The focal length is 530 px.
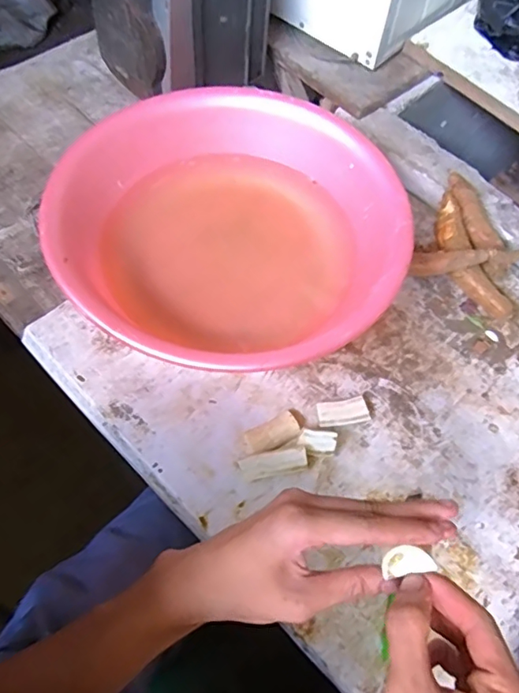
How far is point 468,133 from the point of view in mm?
1136

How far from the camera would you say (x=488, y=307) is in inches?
26.71

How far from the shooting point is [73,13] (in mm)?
1975

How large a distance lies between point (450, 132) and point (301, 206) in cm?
56.6

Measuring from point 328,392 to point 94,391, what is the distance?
0.273 meters

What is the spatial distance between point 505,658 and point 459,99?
1.010 metres

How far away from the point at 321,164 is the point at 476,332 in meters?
0.305

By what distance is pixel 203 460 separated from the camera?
1.877ft

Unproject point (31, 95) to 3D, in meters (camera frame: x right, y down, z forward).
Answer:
(-0.368, -0.405, 0.850)

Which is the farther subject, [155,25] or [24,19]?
[24,19]

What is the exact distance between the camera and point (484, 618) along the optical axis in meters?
0.279

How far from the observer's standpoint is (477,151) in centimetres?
123.3

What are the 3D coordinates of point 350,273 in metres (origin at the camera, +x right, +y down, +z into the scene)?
(0.115, -0.092, 0.667)

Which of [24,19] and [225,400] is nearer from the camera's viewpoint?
[225,400]

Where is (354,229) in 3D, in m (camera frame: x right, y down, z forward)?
(0.125, -0.154, 0.692)

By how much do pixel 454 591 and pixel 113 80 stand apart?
0.903 metres

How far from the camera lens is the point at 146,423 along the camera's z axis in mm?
590

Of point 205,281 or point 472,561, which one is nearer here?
point 472,561

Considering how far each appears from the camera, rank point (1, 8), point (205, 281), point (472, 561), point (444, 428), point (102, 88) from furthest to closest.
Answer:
1. point (1, 8)
2. point (102, 88)
3. point (205, 281)
4. point (444, 428)
5. point (472, 561)

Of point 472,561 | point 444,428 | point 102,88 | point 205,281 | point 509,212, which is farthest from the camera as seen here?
point 102,88

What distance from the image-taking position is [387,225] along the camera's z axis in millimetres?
628

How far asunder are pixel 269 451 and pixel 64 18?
82.39 inches

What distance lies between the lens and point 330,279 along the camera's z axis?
2.214ft
